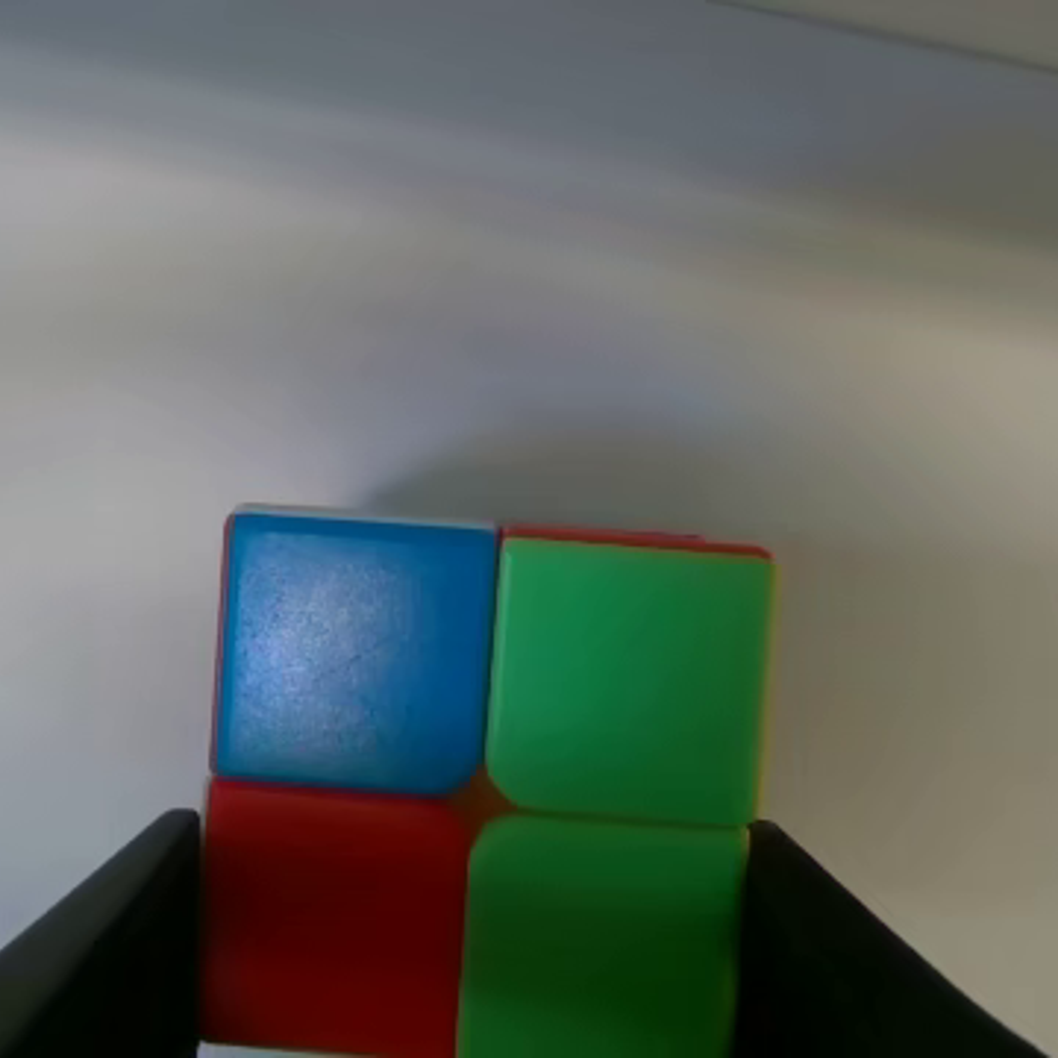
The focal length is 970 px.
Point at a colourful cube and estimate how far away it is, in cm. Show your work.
Position in the image: (630, 621)
Endpoints: (491, 672), (764, 691)
Size in pixels = √((764 − 491)² + (691 − 672)²) = 274 px
True size ≈ 2.5 cm
Distance = focal length × true size ÷ size in pixels = 970 × 2.5 ÷ 274 = 8.9 cm
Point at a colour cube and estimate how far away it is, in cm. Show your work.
Position in the image: (474, 665)
Endpoints: (215, 774), (754, 812)
Size in pixels = √((754 − 215)² + (812 − 774)²) = 540 px
True size ≈ 5.1 cm
Distance = focal length × true size ÷ size in pixels = 970 × 5.1 ÷ 540 = 9.2 cm
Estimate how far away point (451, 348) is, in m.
0.17
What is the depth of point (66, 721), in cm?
14.8
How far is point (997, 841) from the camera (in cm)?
15.9
